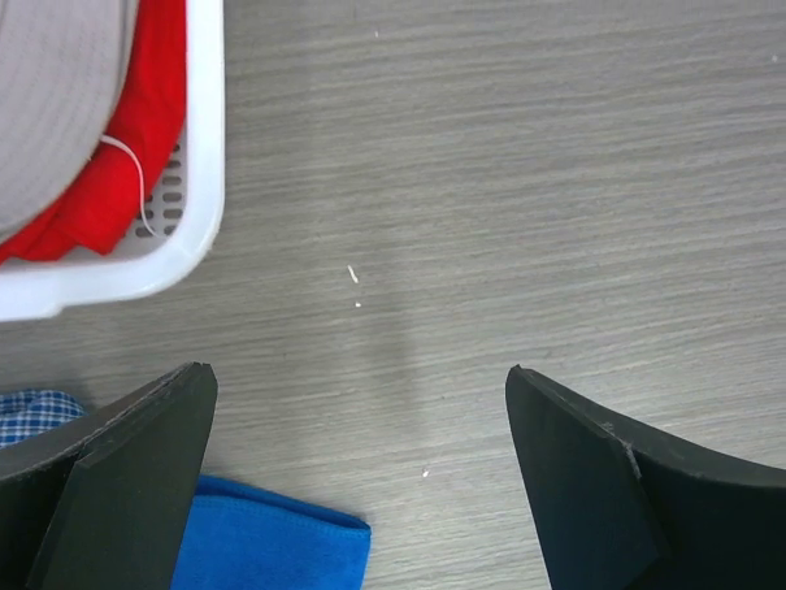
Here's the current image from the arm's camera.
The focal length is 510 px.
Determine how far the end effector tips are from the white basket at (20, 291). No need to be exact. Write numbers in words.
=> Thirteen centimetres.
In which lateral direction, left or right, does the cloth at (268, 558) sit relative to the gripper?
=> Left.
